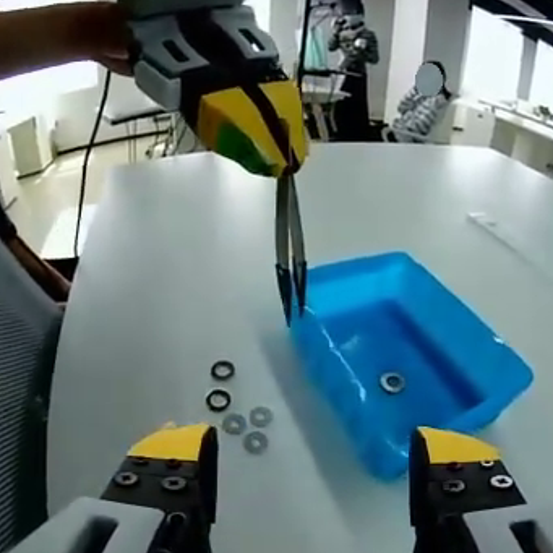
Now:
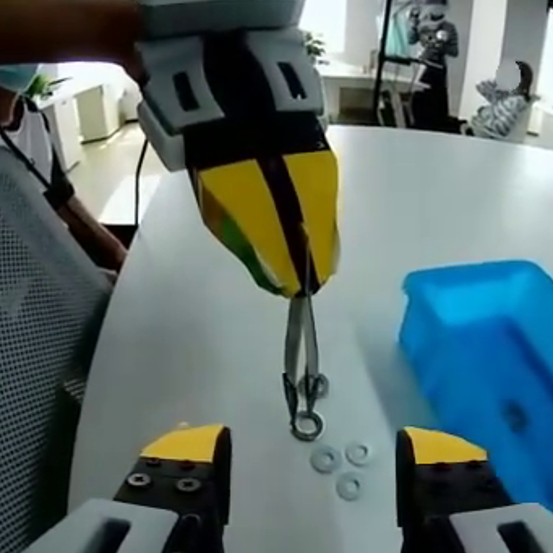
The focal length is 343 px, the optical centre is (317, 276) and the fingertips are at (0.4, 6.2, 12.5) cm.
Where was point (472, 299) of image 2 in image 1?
[351, 288]
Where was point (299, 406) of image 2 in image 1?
[213, 387]
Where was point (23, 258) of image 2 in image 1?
out of view
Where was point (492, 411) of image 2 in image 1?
[371, 379]
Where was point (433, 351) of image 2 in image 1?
[316, 334]
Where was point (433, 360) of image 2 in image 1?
[316, 342]
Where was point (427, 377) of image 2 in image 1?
[310, 354]
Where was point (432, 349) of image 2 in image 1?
[315, 333]
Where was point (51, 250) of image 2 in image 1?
[10, 285]
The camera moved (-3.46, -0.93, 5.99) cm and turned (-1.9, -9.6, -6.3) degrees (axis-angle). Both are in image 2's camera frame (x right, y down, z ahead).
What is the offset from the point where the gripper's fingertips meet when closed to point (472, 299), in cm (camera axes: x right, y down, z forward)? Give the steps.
Match in image 1: (351, 288)
Lens distortion: too large to triangulate
Estimated depth ~ 23.2 cm
Right of the camera ~ 11.4 cm
Down from the camera ~ 1.6 cm
From the fingertips = (right, down, depth) - fingertips = (11.4, 1.6, 23.2) - (0.4, 6.2, 12.5) = (11.0, -4.6, 10.7) cm
Between the fingers? no
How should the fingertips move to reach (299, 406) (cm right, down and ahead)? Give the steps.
Match in image 1: (213, 387)
Lens distortion: small
Corrected for the turn = (213, 387) rotated by (1.9, 9.6, 6.3) degrees = (264, 362)
Disparity in y = 362 - 406 = -44 px
Pixels from centre = 362 - 276 = 86 px
Depth = (focal length * move down - pixels from centre * move ahead) / disparity = (343 * (-0.93) - 86 * 5.99) / (-44) = (-318.99 - 515.14) / (-44) = -834.13 / (-44) = 19.0 cm
Right of the camera ~ -1.0 cm
Down from the camera ~ 7.6 cm
From the fingertips = (right, down, depth) - fingertips = (-1.0, 7.6, 19.0) - (0.4, 6.2, 12.5) = (-1.4, 1.4, 6.5) cm
Between the fingers? no
